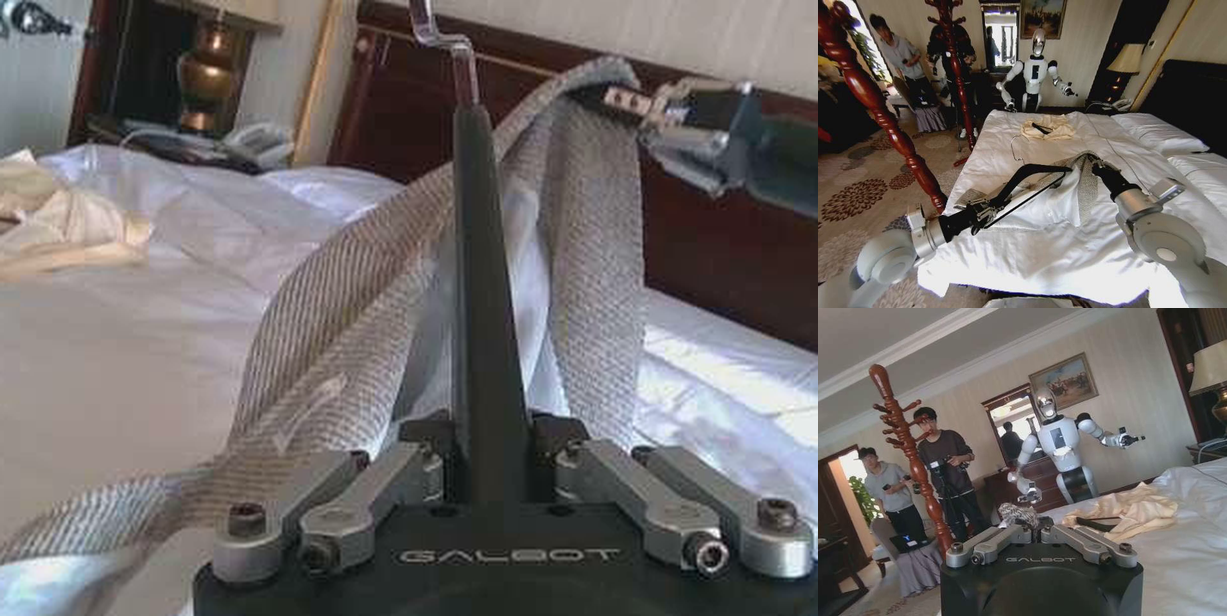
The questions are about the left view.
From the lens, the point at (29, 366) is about 0.9 metres away.
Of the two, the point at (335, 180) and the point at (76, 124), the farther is the point at (76, 124).
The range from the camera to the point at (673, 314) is 1.7 metres.
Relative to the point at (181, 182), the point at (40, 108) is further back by 2.0 metres.
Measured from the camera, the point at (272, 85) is 2.9 metres away.
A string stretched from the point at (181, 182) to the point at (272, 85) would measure 1.3 metres.
